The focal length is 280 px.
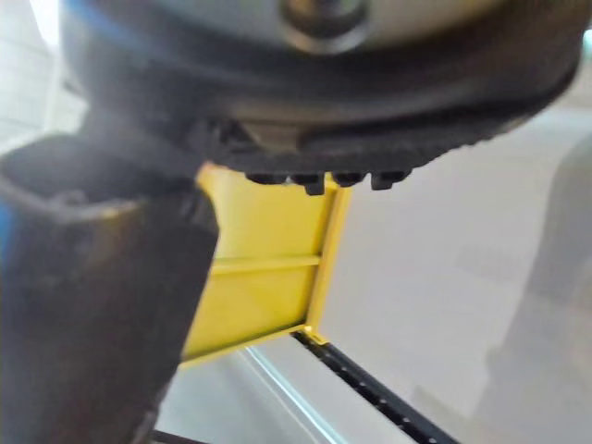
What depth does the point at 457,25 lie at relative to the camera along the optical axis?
0.04 metres

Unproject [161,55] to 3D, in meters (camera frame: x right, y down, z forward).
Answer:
(-0.021, -0.026, 0.040)

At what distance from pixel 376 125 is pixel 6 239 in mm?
60

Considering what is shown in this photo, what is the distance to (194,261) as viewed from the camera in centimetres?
5.9

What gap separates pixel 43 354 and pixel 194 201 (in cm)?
3.5

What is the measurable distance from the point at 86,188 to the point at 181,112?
0.064 feet

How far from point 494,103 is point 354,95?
0.94 inches

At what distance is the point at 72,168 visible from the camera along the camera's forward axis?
4.4 centimetres

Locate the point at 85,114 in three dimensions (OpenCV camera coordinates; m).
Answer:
(-0.038, -0.020, 0.048)

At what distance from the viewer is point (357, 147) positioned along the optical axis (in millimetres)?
53

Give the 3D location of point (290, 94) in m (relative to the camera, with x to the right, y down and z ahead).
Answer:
(-0.002, -0.022, 0.045)

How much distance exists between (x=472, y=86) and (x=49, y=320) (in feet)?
0.25

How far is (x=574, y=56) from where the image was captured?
0.04 m

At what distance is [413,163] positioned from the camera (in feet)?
0.20

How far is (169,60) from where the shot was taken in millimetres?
41

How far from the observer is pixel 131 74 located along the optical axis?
42 mm

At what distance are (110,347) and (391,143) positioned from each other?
64mm

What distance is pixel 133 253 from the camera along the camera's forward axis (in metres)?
0.05
